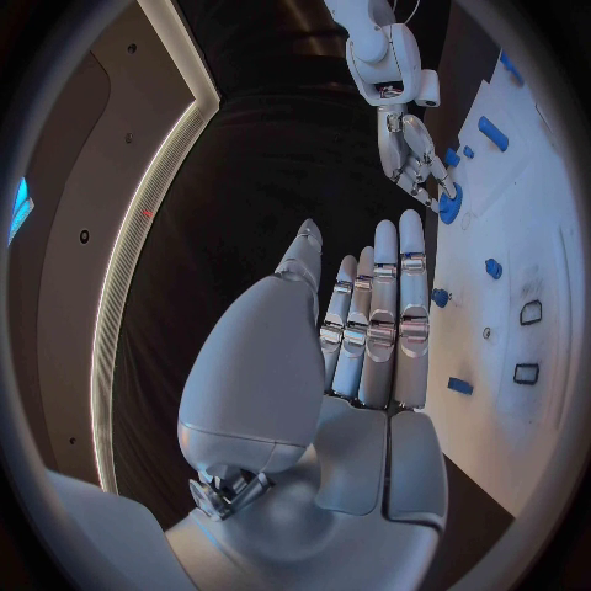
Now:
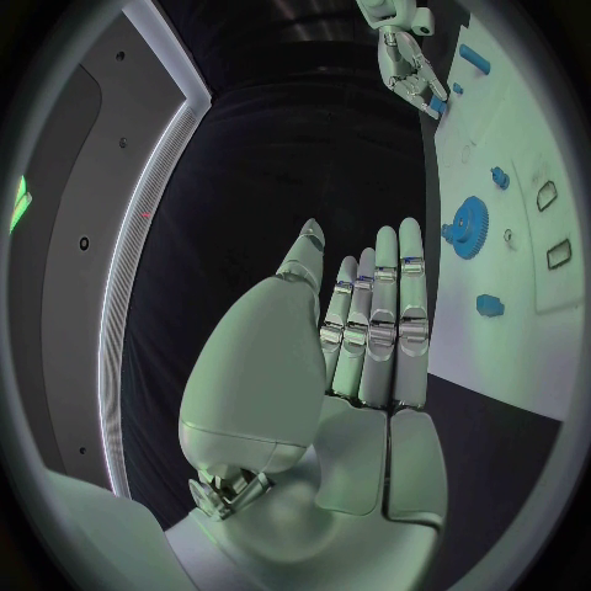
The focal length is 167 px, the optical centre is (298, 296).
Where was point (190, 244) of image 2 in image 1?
[190, 249]
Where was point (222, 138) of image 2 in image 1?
[228, 144]
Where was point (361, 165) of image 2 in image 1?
[363, 192]
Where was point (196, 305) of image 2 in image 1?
[192, 312]
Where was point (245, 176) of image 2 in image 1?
[248, 188]
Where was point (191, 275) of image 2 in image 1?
[189, 280]
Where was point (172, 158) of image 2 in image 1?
[178, 156]
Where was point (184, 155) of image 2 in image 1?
[189, 155]
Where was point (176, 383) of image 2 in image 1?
[169, 384]
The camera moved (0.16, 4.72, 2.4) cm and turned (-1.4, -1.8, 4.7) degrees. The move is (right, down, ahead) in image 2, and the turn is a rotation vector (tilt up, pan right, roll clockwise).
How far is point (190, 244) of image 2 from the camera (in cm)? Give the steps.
In image 1: (190, 249)
Lens distortion: too large to triangulate
Depth ≈ 76.4 cm
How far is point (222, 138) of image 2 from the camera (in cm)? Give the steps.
In image 1: (228, 144)
Lens distortion: too large to triangulate
Depth ≈ 87.3 cm
